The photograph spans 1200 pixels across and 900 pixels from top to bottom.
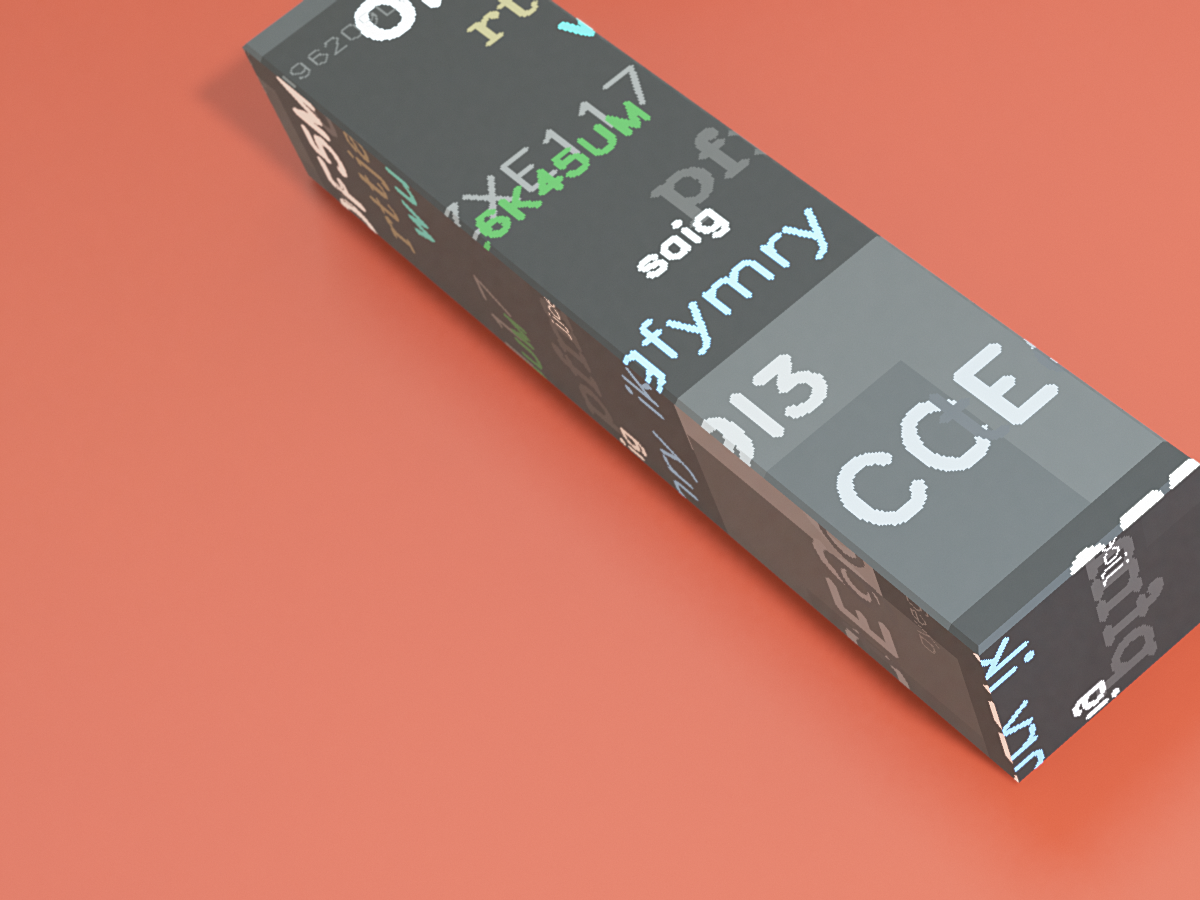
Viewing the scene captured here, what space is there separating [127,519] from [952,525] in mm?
159

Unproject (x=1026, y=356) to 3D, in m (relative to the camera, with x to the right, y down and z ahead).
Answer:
(0.061, -0.013, 0.419)

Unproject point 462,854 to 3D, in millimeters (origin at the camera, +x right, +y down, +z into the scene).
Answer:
(-21, 61, 436)

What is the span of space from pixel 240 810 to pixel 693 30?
0.171 meters

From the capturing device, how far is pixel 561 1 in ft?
1.790

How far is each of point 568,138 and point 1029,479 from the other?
10.8cm

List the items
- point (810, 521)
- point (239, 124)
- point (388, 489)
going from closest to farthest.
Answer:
1. point (810, 521)
2. point (388, 489)
3. point (239, 124)

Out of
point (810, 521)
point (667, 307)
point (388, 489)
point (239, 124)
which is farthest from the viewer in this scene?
point (239, 124)

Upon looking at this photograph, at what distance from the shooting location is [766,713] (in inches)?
17.19

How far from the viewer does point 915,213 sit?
489 mm

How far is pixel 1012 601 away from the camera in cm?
39.4

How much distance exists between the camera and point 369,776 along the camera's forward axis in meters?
0.450

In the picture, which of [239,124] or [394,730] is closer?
[394,730]

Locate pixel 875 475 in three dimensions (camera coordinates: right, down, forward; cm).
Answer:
(3.9, 0.4, 41.3)

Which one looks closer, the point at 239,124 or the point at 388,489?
the point at 388,489

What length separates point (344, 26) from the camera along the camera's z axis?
50.4 cm

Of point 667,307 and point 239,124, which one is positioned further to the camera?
point 239,124

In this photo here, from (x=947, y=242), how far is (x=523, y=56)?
77mm

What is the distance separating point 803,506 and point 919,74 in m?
0.123

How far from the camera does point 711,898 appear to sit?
0.420 m

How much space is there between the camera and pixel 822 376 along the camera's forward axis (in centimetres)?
42.7

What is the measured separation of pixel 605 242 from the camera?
45.5cm

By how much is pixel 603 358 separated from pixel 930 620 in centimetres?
7.7
